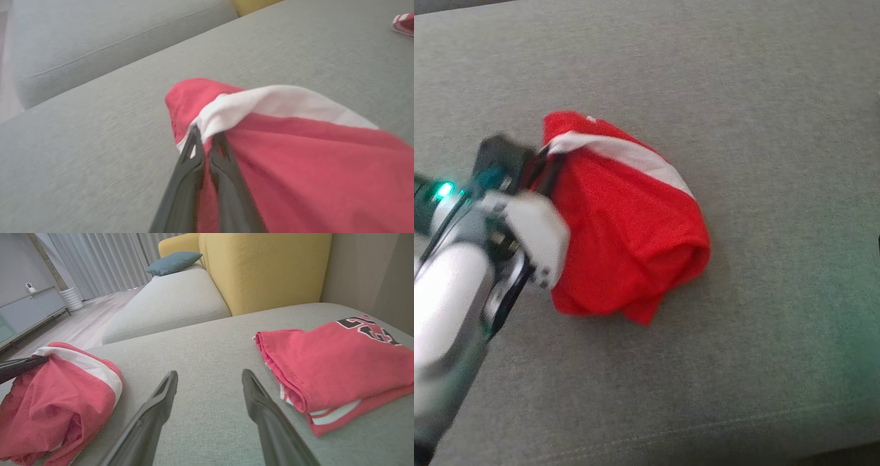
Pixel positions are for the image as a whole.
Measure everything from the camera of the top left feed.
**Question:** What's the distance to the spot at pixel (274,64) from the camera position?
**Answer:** 10.2 in

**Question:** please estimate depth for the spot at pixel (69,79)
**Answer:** 15.6 in

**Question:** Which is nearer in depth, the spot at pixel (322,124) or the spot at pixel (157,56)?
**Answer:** the spot at pixel (322,124)

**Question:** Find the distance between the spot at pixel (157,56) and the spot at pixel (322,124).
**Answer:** 9.9 in

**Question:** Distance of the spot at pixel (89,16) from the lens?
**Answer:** 17.6 in

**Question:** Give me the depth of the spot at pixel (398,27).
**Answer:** 11.1 in

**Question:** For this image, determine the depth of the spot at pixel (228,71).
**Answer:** 10.2 in

